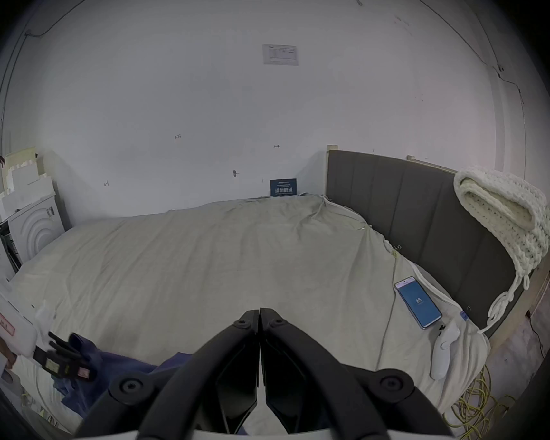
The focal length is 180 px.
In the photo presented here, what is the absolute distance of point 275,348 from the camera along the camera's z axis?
7.0 cm

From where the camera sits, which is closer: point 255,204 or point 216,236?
point 216,236

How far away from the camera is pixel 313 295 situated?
408 mm

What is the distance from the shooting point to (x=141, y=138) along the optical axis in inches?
35.66

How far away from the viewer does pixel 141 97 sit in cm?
79.8

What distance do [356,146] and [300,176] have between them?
483 mm

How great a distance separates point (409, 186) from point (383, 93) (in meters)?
1.113

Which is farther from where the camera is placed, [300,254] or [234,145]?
[234,145]

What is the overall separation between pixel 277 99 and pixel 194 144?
0.583m

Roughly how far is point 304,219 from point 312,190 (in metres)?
0.519

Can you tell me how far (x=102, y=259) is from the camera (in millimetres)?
514

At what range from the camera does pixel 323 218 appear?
78.3 centimetres

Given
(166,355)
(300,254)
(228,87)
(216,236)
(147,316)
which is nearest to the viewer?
(166,355)

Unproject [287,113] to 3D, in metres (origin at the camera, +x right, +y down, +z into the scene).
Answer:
(0.084, -0.667, 1.033)

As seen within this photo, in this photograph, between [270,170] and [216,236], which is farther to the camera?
[270,170]

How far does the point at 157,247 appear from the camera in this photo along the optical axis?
0.614 m

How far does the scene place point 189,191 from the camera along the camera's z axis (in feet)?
3.614

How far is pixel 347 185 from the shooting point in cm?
86.5

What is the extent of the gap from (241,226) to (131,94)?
117.6 centimetres

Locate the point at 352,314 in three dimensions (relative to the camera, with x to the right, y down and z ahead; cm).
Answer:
(17.6, 20.5, 34.8)

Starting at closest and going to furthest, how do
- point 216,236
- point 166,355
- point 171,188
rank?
point 166,355 → point 216,236 → point 171,188

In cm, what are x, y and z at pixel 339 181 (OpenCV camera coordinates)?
(35.1, -21.3, 95.2)

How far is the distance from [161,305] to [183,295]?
2.51 inches
